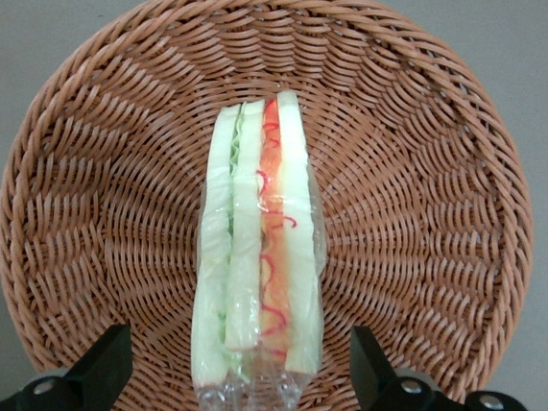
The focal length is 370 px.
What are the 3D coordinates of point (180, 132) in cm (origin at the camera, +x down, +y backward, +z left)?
(-4.6, -23.5, 5.9)

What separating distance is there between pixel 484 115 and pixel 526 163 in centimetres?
9.0

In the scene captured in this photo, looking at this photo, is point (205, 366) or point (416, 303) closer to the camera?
point (205, 366)

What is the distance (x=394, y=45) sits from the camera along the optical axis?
186mm

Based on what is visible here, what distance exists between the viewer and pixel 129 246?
0.247m

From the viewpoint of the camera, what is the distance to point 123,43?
18.9cm

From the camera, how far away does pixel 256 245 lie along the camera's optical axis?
154 mm

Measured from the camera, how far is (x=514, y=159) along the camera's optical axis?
192 mm

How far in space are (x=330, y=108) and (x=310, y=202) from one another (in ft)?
0.292

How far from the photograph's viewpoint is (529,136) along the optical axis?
0.248 meters

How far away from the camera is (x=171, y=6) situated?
0.186 metres

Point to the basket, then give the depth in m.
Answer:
[85, 216], 0.240 m

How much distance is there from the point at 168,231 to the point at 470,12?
23.9cm

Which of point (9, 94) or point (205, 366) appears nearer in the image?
point (205, 366)

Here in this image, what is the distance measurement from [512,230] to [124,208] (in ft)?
0.752

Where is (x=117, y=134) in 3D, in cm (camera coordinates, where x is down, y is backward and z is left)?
(-4.4, -23.0, 9.7)

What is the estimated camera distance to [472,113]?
0.618 feet

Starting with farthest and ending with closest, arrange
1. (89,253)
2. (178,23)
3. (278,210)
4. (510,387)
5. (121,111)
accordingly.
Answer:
1. (510,387)
2. (89,253)
3. (121,111)
4. (178,23)
5. (278,210)
